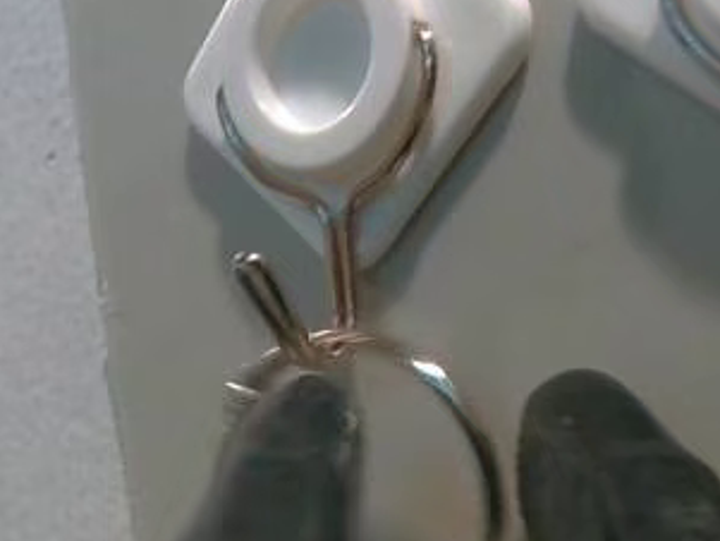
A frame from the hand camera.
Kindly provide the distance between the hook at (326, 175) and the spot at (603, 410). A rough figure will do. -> Approximately 5 cm.
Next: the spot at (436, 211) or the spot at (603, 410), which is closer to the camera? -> The spot at (603, 410).
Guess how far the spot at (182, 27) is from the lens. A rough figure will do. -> Approximately 15 cm.
